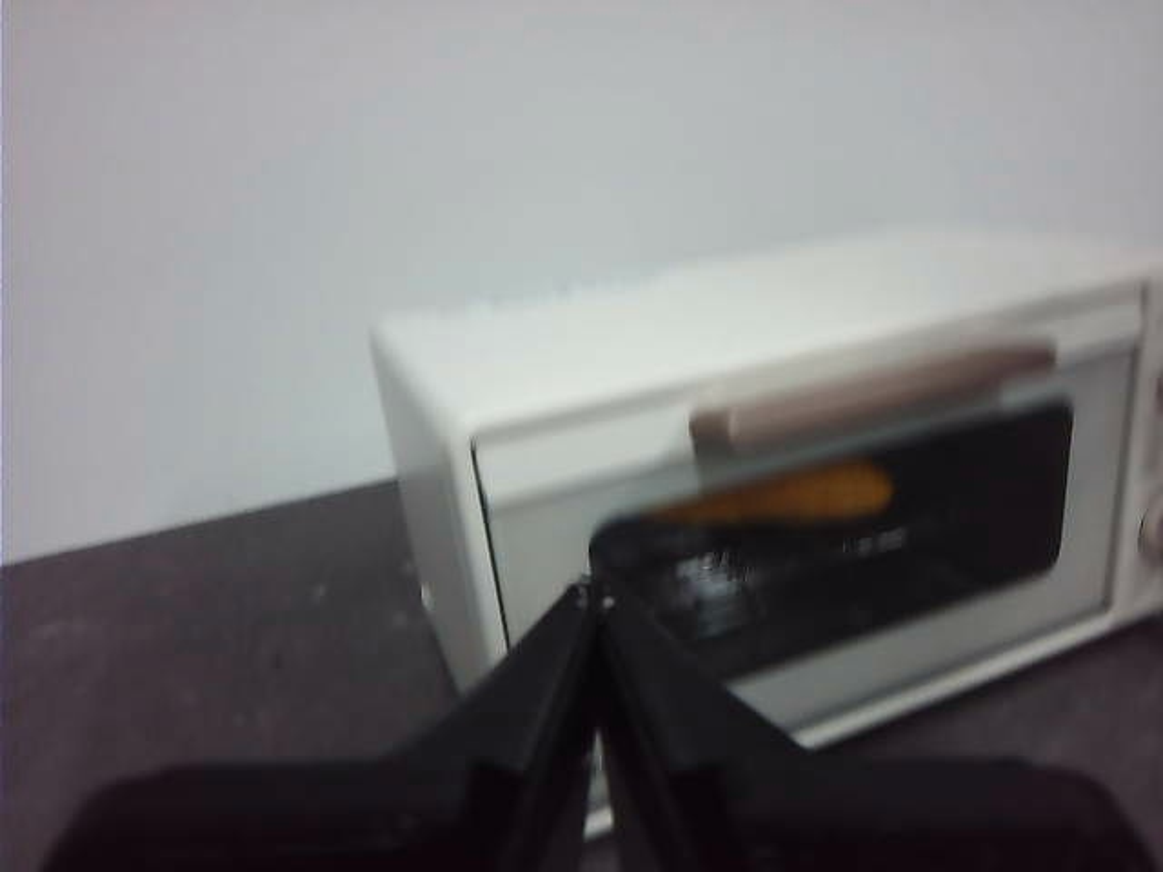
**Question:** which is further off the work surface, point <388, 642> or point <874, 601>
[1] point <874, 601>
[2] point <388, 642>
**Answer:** 1

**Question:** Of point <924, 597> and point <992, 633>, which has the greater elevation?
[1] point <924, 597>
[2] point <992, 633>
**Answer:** 1

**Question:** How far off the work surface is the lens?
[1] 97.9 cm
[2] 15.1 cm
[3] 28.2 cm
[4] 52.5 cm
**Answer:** 3

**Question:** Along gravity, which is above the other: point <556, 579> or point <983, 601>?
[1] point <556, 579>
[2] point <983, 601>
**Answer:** 1

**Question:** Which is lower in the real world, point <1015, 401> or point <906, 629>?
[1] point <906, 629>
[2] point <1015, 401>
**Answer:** 1

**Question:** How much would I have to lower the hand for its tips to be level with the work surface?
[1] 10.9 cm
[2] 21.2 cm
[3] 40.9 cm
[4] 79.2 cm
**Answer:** 2

